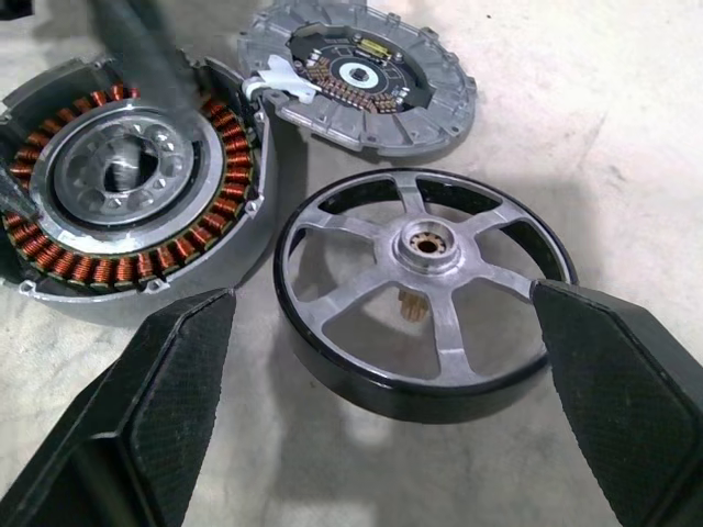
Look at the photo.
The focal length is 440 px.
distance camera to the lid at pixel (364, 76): 16.4 cm
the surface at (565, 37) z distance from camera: 19.6 cm
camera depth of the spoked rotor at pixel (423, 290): 11.8 cm
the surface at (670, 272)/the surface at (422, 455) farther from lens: the surface at (670, 272)
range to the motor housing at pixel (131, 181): 14.0 cm
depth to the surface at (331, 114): 14.2 cm
